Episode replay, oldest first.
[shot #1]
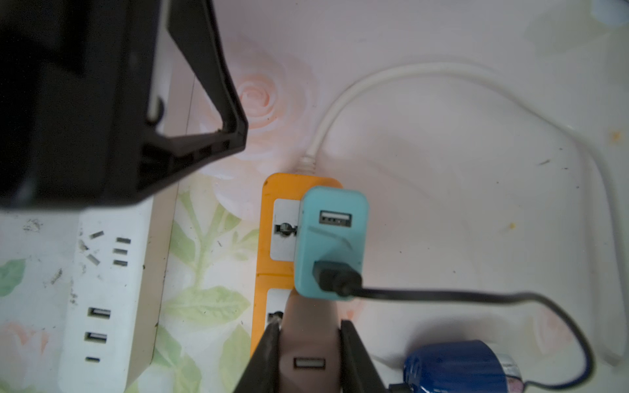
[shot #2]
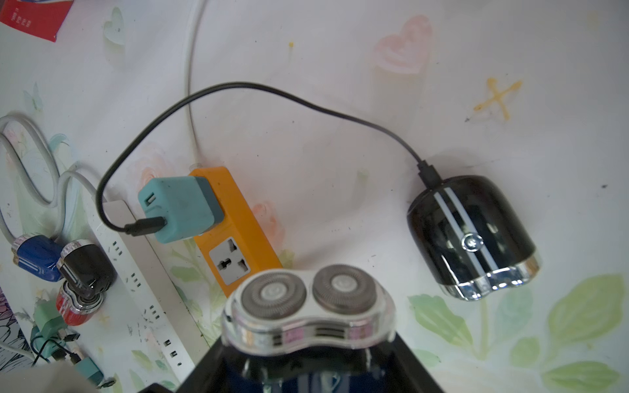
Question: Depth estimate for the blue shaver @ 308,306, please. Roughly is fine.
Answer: about 7 centimetres

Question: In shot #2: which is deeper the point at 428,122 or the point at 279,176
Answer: the point at 279,176

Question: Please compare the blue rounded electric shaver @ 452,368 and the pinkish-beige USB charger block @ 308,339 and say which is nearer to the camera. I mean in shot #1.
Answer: the pinkish-beige USB charger block

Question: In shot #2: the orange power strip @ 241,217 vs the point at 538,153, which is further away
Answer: the orange power strip @ 241,217

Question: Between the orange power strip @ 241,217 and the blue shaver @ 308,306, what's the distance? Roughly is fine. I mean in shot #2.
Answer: about 15 centimetres

